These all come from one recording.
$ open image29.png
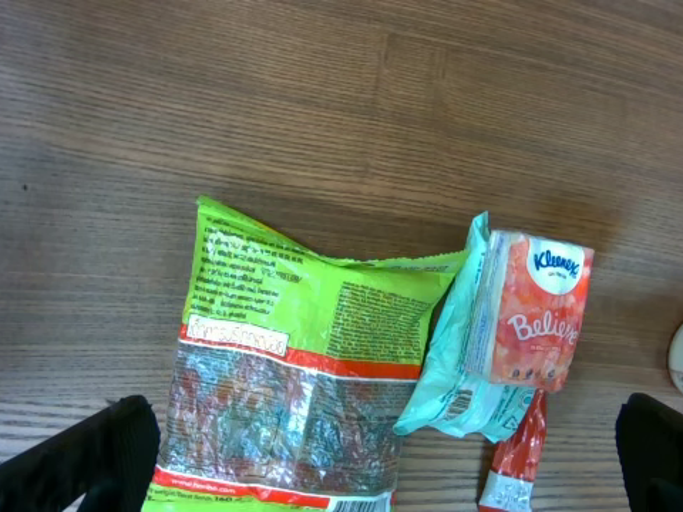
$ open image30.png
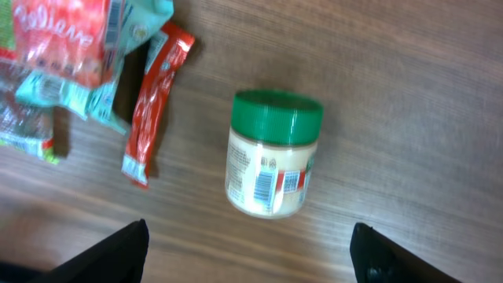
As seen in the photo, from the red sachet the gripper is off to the right.
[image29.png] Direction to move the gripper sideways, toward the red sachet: right.
